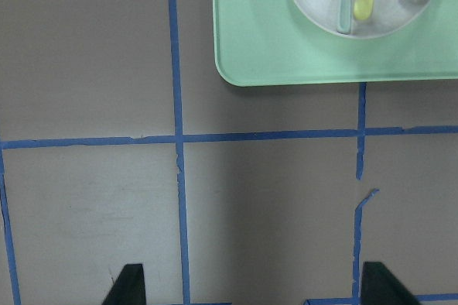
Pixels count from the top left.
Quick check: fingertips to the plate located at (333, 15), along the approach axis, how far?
34.3 cm

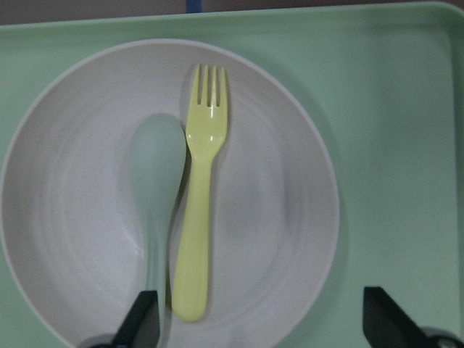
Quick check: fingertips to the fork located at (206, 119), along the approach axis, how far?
5.1 cm

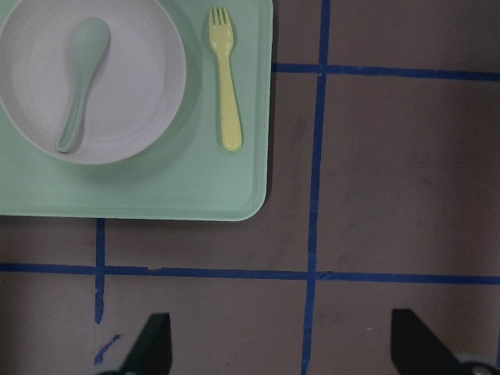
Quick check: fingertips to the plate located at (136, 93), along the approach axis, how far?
25.6 cm

